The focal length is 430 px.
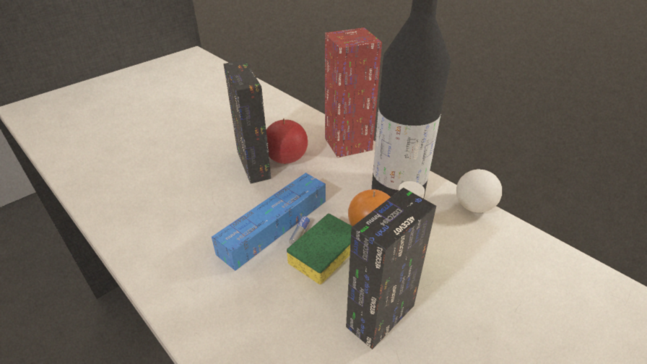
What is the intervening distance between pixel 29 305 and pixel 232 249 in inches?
45.43

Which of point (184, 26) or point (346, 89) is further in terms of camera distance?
point (184, 26)

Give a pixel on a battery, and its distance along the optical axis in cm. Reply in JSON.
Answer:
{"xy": [300, 230], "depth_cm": 62.5}

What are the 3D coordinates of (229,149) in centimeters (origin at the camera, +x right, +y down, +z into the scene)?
(-17.7, -6.1, 80.7)

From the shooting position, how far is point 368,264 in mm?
418

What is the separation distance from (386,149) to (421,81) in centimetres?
11.9

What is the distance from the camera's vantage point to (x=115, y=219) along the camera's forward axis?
664mm

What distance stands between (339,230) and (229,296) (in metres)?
0.172

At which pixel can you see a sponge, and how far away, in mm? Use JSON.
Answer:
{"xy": [321, 248], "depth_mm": 576}

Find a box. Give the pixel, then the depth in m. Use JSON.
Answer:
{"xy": [268, 221], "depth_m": 0.604}

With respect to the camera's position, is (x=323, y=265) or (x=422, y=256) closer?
(x=422, y=256)

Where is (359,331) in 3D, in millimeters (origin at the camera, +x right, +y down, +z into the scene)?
(42, 173, 497)

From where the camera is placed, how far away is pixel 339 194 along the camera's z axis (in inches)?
27.84

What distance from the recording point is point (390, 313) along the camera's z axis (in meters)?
0.483

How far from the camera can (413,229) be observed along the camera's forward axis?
414 mm

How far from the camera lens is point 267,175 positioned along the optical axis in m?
0.730

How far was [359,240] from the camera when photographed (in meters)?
0.409

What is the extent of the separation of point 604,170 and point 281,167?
169.3 centimetres

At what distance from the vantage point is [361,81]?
0.703 metres
